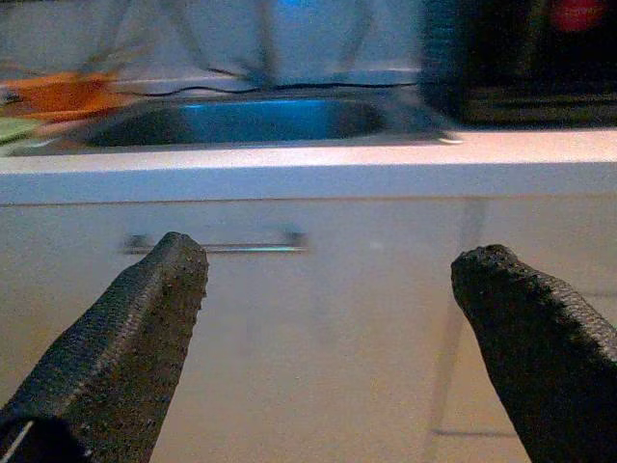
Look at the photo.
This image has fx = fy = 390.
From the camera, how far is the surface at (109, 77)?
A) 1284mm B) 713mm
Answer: B) 713mm
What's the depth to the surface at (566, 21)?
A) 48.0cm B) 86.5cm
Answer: A) 48.0cm
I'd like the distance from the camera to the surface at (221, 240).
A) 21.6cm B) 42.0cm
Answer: B) 42.0cm
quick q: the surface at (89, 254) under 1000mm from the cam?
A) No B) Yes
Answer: B) Yes
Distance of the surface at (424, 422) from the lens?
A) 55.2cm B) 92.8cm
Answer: A) 55.2cm
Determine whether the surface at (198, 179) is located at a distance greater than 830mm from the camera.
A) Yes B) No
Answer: B) No
